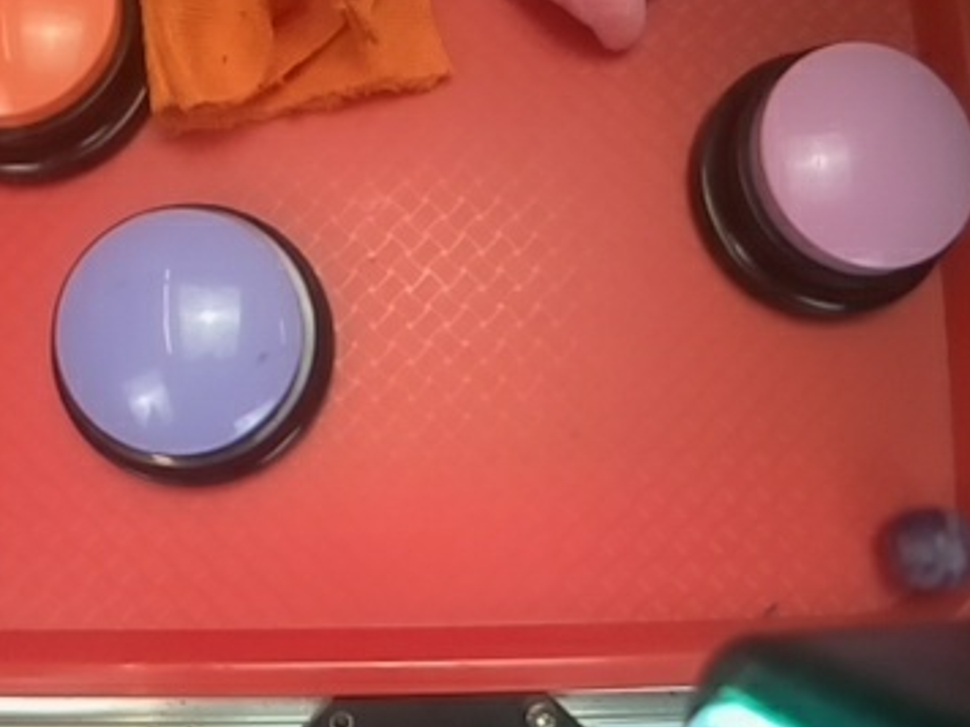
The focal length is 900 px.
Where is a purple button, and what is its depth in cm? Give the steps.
Position in the image: (186, 330)
Edges: (53, 344), (331, 344)
Span in the image = 331 - 53 = 278 px
Actual span ~ 8.0 cm
Distance from the camera = focal length * actual span / span in the image = 900 * 8.0 / 278 = 25.9 cm
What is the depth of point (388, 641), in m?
0.28
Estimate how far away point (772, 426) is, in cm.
28.9
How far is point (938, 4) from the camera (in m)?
0.29
